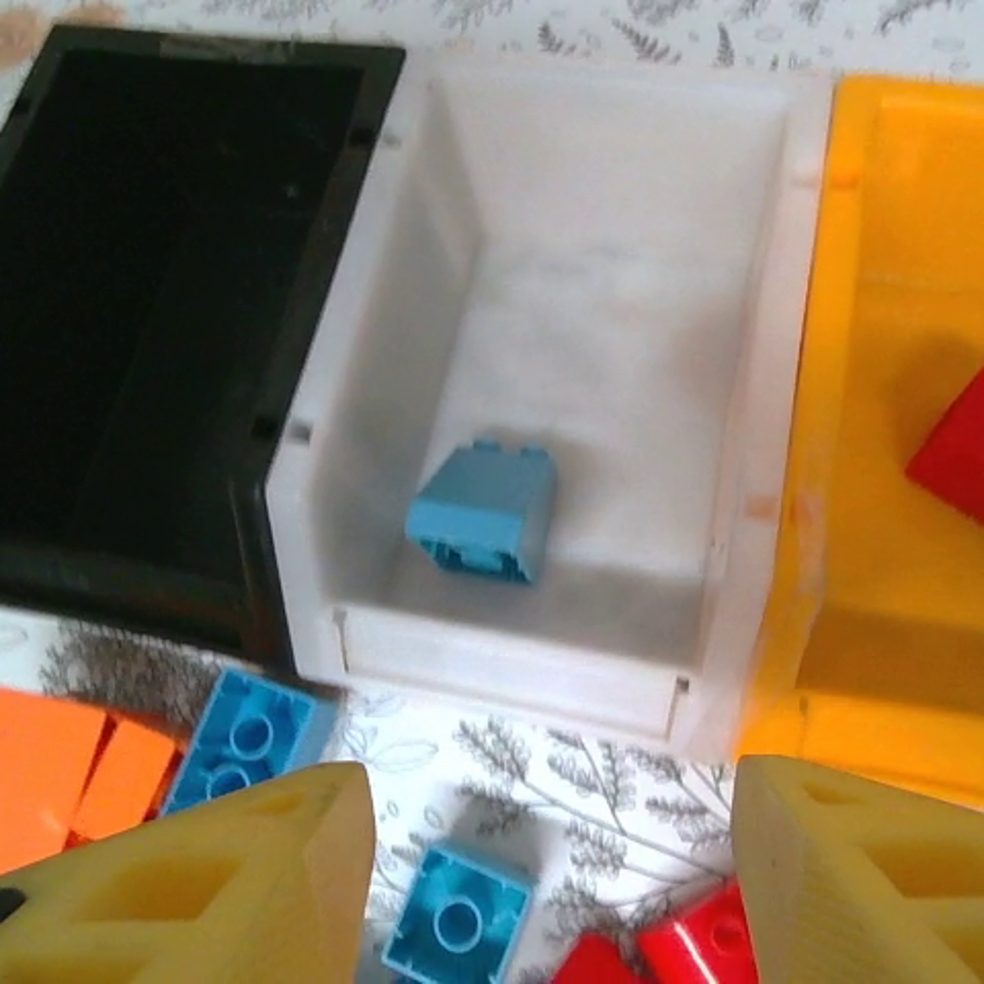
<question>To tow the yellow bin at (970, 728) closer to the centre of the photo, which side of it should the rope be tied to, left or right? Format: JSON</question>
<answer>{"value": "left"}</answer>
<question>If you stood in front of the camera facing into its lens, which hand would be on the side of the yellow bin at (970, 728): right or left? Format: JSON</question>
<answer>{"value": "left"}</answer>
